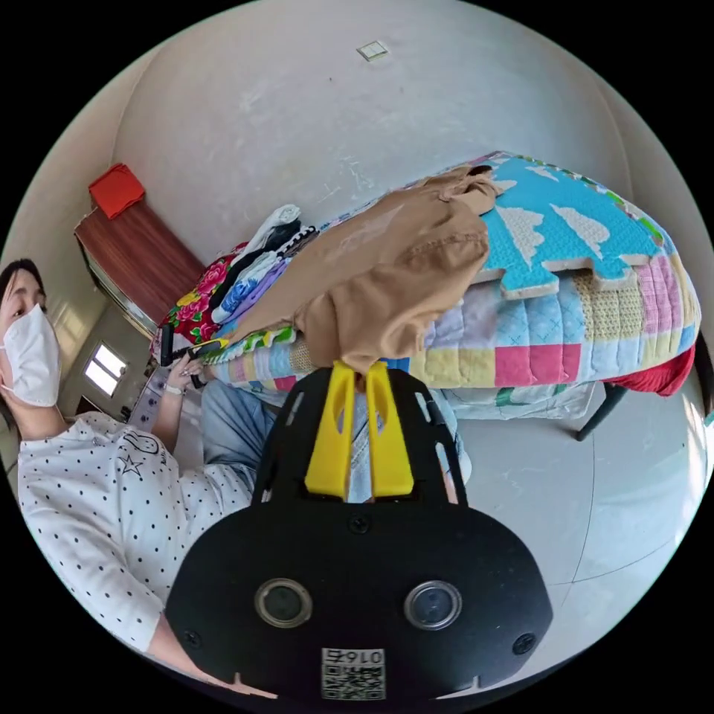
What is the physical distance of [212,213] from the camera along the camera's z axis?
1148 mm

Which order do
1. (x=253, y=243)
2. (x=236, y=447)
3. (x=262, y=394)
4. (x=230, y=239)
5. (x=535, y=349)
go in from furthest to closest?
(x=230, y=239) > (x=253, y=243) > (x=262, y=394) > (x=236, y=447) > (x=535, y=349)

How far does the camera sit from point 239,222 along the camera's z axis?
1.22 m

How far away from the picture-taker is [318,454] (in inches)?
2.69

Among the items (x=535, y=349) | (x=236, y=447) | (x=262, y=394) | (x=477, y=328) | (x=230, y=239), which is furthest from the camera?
(x=230, y=239)

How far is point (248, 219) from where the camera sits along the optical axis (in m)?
1.19

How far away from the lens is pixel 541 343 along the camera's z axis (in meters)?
0.15

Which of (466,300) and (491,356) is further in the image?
(466,300)

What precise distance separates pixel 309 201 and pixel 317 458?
1455 mm

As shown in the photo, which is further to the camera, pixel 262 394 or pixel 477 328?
pixel 262 394

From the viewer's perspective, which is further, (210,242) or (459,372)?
(210,242)

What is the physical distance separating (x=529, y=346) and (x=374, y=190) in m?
1.22

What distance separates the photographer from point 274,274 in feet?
3.00

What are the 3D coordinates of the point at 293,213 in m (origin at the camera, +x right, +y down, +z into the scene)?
(-0.386, -0.856, 0.988)

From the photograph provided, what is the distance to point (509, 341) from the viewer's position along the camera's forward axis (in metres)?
0.16

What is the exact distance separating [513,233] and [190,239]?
7.749 feet

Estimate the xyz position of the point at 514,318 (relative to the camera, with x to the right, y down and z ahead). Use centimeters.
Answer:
(14.2, -4.0, 16.0)

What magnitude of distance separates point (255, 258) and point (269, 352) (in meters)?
0.71

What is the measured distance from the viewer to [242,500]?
359mm

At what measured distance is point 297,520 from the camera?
44 mm

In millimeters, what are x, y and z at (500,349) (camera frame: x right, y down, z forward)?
(127, -11, 166)

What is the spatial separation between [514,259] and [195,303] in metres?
1.53

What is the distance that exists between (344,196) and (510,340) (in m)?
1.28
